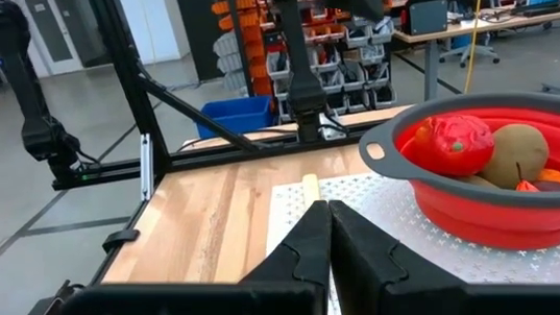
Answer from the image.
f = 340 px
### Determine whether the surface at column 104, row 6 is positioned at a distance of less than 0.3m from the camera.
No.

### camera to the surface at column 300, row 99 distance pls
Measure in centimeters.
73.3cm.

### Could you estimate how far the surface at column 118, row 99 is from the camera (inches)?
178.9in.

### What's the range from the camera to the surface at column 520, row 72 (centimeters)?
330.6cm.

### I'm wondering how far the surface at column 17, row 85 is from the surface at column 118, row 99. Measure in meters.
4.210m.

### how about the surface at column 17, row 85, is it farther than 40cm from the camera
Yes.

